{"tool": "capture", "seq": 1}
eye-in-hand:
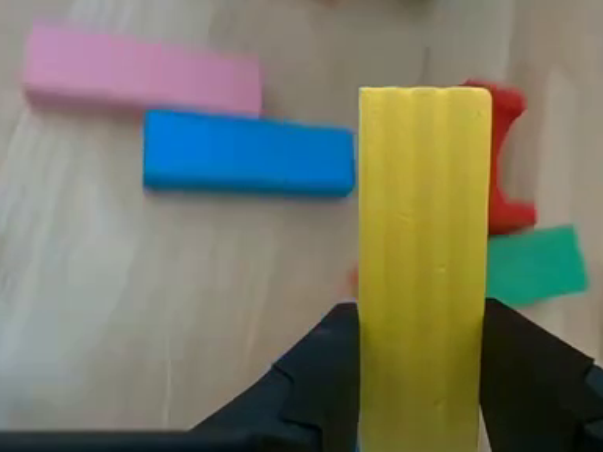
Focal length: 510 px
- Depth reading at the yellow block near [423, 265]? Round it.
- Depth: 9 centimeters.
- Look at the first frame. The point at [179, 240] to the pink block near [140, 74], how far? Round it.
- My estimate is 6 centimeters.
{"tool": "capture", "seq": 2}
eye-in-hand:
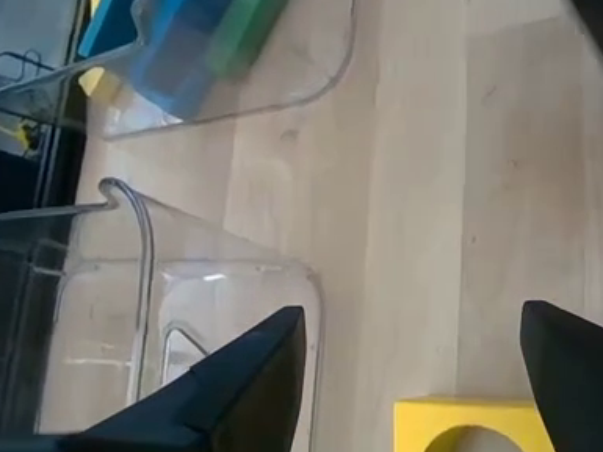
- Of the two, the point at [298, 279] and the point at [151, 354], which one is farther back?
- the point at [151, 354]
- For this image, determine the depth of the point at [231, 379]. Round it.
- Close to 7 centimeters.
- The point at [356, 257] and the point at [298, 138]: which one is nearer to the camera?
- The point at [356, 257] is the nearer one.
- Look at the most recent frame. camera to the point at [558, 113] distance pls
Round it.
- About 19 centimeters from the camera.
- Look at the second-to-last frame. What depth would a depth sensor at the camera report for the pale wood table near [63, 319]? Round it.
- Looks like 17 centimeters.
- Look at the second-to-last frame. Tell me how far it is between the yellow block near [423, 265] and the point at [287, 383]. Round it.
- Somewhere around 3 centimeters.
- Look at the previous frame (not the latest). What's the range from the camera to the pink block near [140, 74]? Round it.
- 18 centimeters or so.
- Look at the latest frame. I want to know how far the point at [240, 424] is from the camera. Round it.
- Roughly 7 centimeters from the viewpoint.
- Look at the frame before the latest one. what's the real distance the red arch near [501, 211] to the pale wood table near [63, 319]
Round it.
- About 16 centimeters, straight-line.
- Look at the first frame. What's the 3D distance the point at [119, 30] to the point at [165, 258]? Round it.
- roughly 9 centimeters
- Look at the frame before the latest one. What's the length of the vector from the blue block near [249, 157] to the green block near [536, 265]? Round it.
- roughly 13 centimeters
